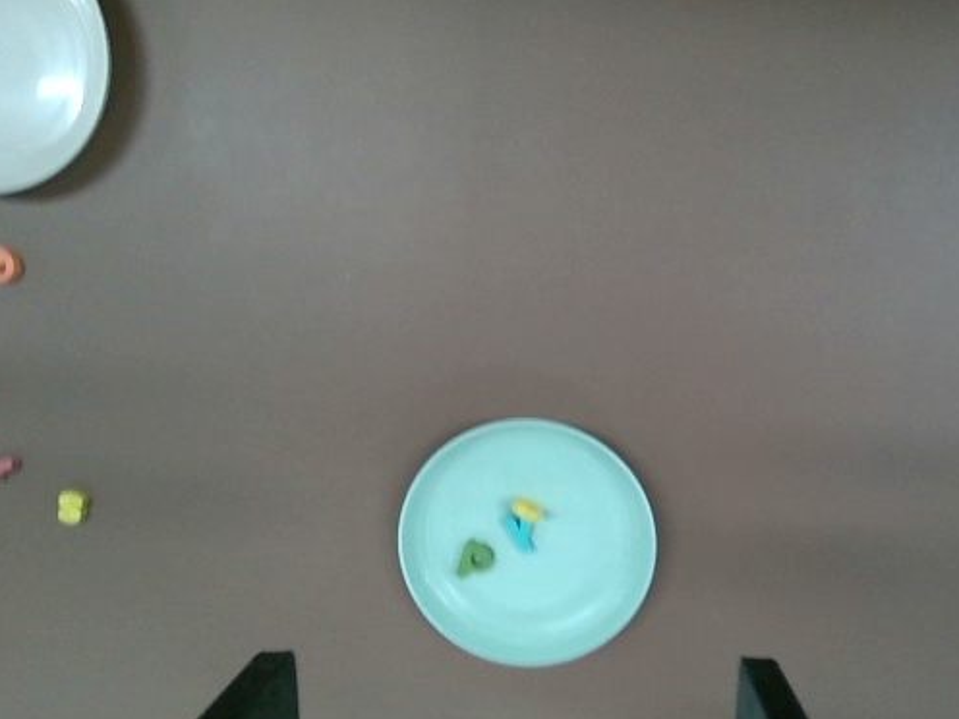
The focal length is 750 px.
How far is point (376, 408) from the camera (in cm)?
58.3
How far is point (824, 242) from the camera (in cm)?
55.1
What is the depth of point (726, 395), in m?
0.57
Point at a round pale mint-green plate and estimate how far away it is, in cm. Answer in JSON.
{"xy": [544, 605], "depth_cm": 60.4}
